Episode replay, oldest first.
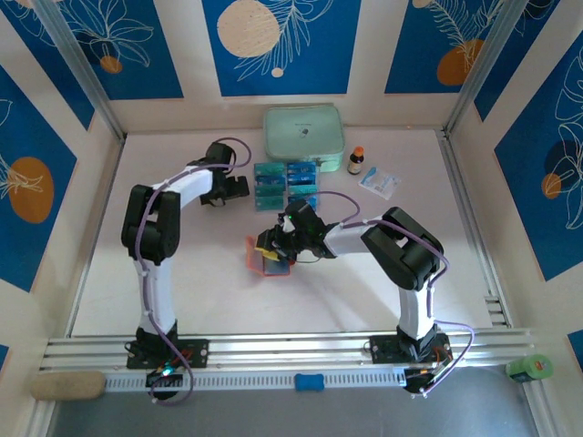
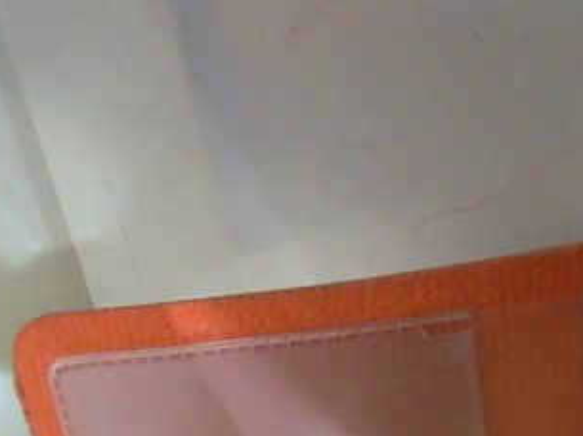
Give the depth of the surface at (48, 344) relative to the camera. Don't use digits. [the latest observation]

nine centimetres

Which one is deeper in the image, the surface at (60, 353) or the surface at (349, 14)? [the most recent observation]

the surface at (349, 14)

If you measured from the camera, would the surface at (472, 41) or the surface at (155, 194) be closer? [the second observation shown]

the surface at (472, 41)

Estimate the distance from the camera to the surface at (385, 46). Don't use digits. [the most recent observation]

eleven centimetres

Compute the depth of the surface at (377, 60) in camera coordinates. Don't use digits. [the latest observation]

twelve centimetres

